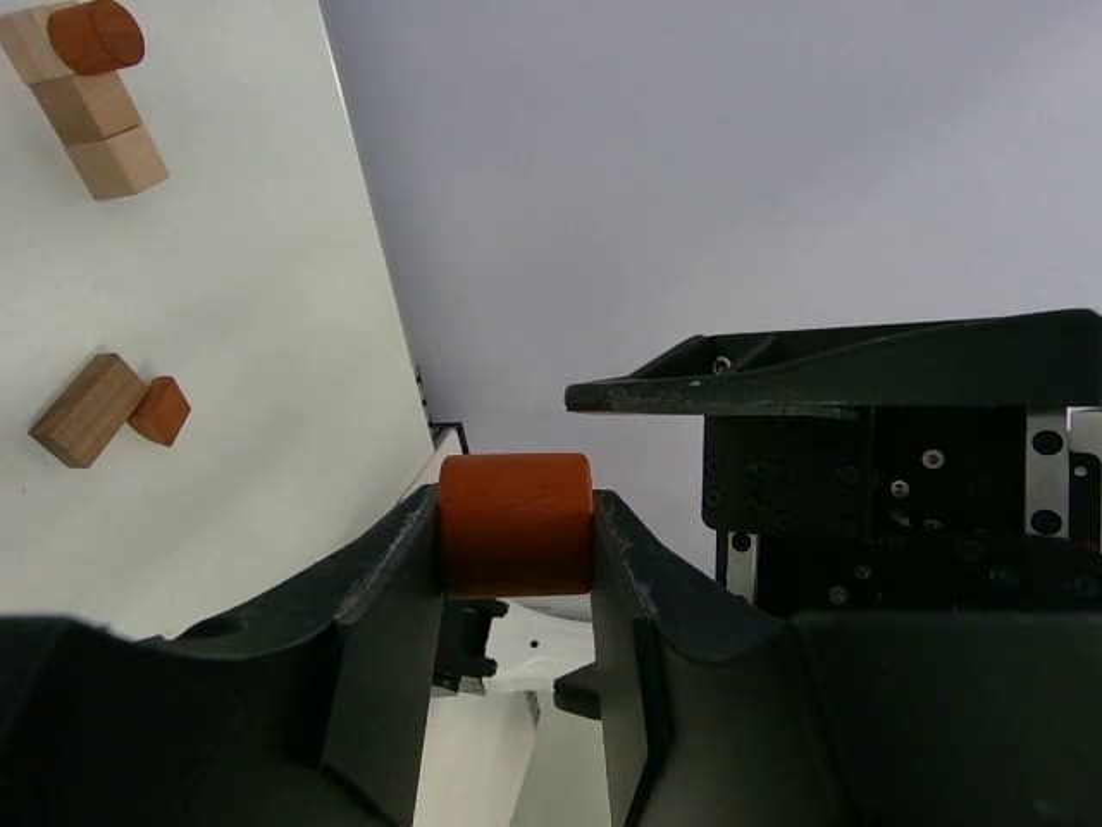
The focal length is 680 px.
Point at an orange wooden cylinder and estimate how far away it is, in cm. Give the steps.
Position in the image: (513, 509)
Edges: (439, 526), (591, 526)
Apparent size = 591 - 439 = 152 px
Real size ~ 2.8 cm
Distance = focal length * real size / apparent size = 680 * 2.8 / 152 = 12.5 cm
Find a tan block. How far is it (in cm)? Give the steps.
Position in the image: (124, 164)
Edges: (82, 176), (159, 153)
Apparent size = sqrt((159 - 82)**2 + (176 - 153)**2) = 80 px
Real size ~ 4.1 cm
Distance = focal length * real size / apparent size = 680 * 4.1 / 80 = 34.8 cm
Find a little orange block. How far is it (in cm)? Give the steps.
Position in the image: (162, 412)
Edges: (146, 438), (178, 385)
Apparent size = sqrt((178 - 146)**2 + (438 - 385)**2) = 62 px
Real size ~ 3.6 cm
Distance = focal length * real size / apparent size = 680 * 3.6 / 62 = 39.5 cm
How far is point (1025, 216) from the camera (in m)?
0.56
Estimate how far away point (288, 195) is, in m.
0.53
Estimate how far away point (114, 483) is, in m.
0.38
